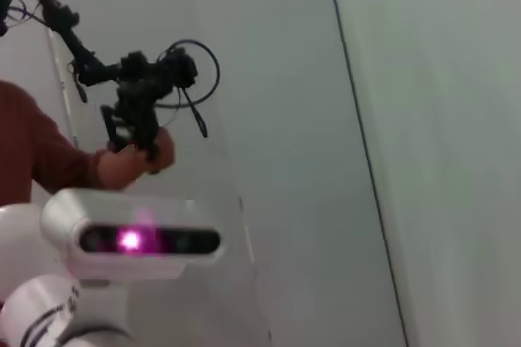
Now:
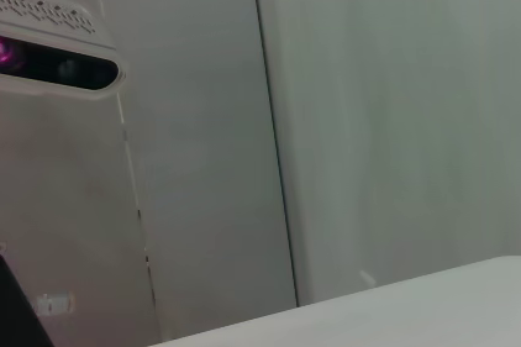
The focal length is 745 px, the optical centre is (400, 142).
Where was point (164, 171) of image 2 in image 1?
[291, 303]
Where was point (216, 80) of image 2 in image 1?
[331, 216]
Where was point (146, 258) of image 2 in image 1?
out of view
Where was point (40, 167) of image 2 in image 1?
[184, 308]
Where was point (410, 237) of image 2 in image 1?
out of view
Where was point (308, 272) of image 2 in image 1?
out of view
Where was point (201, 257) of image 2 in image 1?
out of view
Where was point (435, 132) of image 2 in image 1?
out of view
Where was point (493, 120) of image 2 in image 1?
out of view
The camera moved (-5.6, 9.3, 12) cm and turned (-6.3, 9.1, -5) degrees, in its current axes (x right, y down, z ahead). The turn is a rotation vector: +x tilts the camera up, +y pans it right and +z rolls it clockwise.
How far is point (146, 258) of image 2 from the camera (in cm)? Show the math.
In image 1: out of view, so can't triangulate
Depth ≈ 172.7 cm
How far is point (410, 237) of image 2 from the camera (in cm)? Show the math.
In image 1: out of view, so can't triangulate
Depth ≈ 130.3 cm
